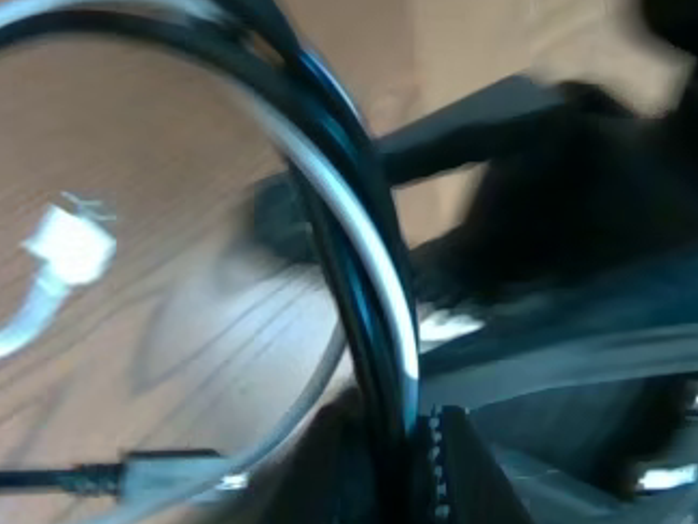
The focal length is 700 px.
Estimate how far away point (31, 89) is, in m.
0.341
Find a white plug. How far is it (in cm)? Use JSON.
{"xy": [74, 246], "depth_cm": 36.3}
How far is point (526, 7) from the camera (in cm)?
81.2
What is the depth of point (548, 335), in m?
0.105
